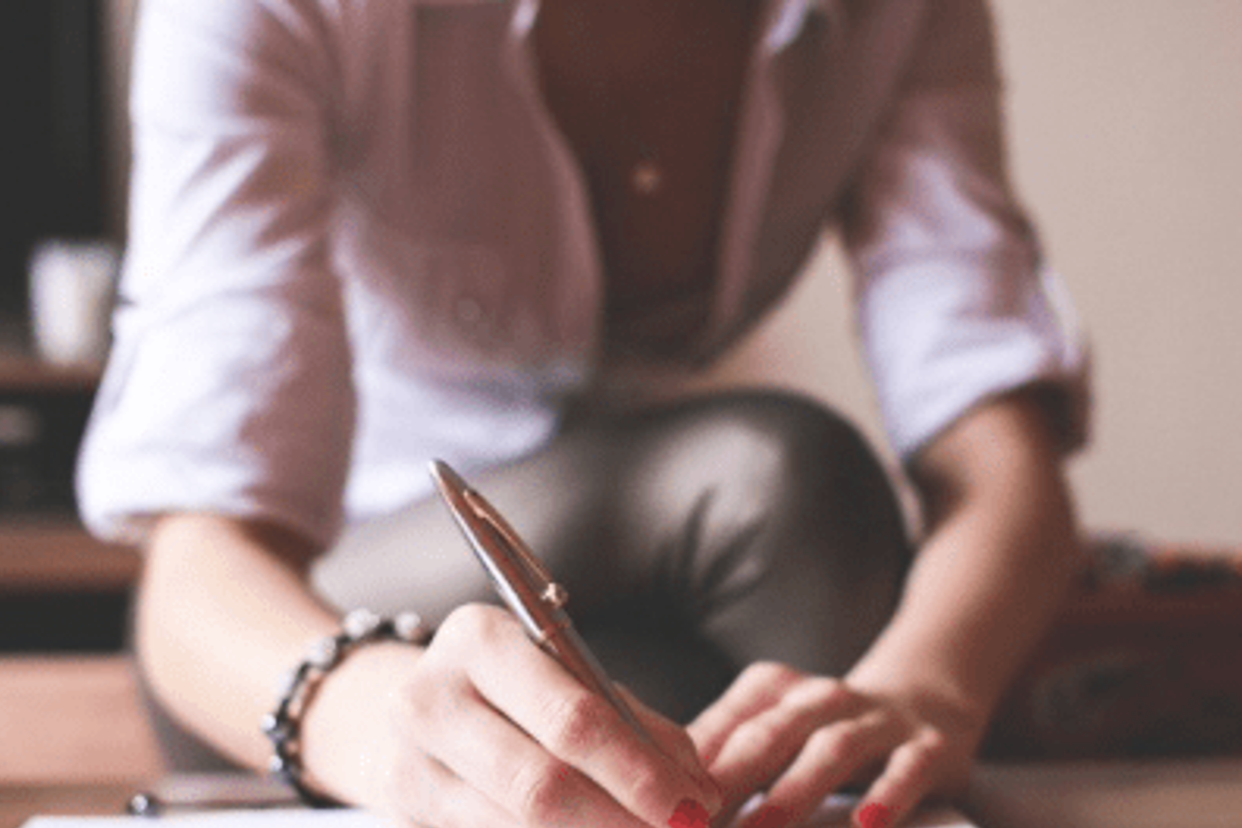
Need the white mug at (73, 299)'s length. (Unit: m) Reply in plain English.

Judging from the image, the white mug at (73, 299) is about 0.100 m long.

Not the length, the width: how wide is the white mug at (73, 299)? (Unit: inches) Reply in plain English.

From the image, the width of the white mug at (73, 299) is estimated at 2.7 in.

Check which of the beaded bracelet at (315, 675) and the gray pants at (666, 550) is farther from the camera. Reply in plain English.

Seen from the camera, of the beaded bracelet at (315, 675) and the gray pants at (666, 550) the further one is the gray pants.

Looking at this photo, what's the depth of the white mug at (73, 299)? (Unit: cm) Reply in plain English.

The white mug at (73, 299) is at a depth of 193.9 cm.

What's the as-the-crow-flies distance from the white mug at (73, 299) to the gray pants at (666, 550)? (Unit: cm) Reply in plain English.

The vector from the white mug at (73, 299) to the gray pants at (666, 550) has a length of 122.1 cm.

